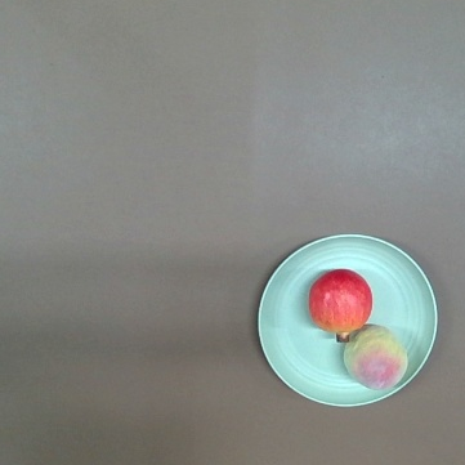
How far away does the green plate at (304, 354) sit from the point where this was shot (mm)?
662 millimeters.
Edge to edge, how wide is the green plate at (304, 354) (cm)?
22.9 centimeters.
